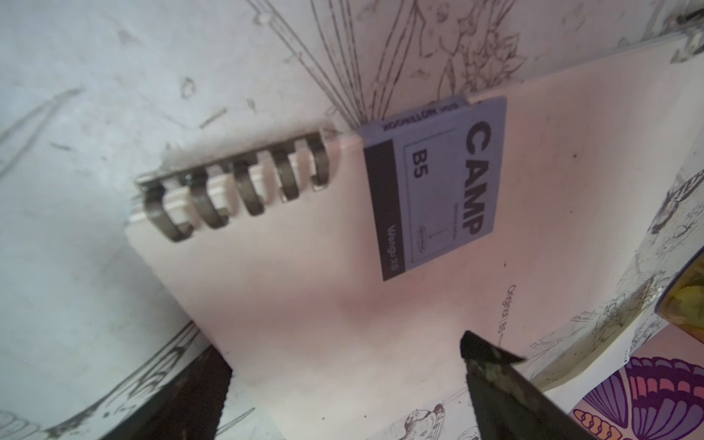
Is the CAMP notebook @ (x=342, y=286) within 10 mm of the gripper's line of approach? -> No
Quick one: depth of the CAMP notebook @ (x=342, y=286)? -> Approximately 93 mm
